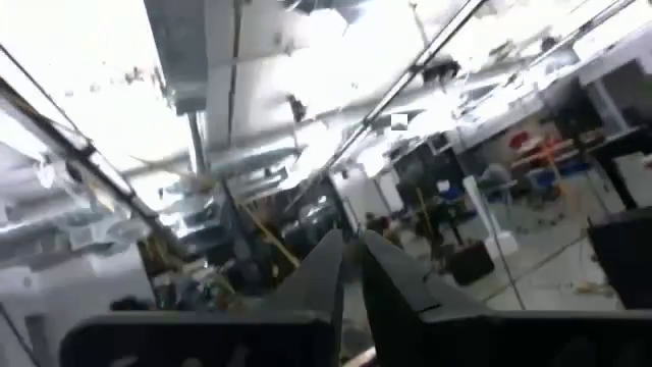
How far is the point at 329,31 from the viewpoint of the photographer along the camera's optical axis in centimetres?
274.3

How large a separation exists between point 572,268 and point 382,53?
2647 millimetres

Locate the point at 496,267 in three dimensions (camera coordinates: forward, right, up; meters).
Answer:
(3.830, 2.023, -0.962)

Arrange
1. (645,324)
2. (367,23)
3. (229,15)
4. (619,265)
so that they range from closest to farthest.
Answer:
(645,324)
(619,265)
(229,15)
(367,23)

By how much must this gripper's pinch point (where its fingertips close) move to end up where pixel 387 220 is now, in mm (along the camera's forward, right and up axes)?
(4574, 893, -483)

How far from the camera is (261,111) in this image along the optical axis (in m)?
3.339

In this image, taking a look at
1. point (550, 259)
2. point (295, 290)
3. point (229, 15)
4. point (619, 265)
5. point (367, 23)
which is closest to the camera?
point (295, 290)

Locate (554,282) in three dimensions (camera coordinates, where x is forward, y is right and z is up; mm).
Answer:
(2801, 1985, -838)

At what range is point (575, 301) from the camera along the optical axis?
2394 millimetres

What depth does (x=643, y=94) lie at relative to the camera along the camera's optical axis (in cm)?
236.8

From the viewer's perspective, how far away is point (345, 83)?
3.416 meters

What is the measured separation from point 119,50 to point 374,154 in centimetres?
341.4

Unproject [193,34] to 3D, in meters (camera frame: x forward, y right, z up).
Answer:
(2.340, -0.939, 1.083)

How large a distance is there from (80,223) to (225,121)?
209.6 cm

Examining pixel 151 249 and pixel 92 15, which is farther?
pixel 151 249

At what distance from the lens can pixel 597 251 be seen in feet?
6.439

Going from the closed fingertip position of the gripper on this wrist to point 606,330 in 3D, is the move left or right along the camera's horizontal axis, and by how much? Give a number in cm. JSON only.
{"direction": "right", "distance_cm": 2.0}

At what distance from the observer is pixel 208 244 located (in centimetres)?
431.9

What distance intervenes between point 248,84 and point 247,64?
22.2 cm

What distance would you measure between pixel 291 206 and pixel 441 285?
466.7 cm

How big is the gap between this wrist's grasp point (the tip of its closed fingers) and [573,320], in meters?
0.075

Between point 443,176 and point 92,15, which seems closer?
point 92,15

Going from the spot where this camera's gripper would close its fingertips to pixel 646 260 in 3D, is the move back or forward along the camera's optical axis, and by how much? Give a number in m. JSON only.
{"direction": "forward", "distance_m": 1.676}

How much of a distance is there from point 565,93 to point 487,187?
7.648 ft

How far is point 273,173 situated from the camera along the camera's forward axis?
4518 mm

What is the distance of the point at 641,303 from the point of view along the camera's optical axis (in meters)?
1.808
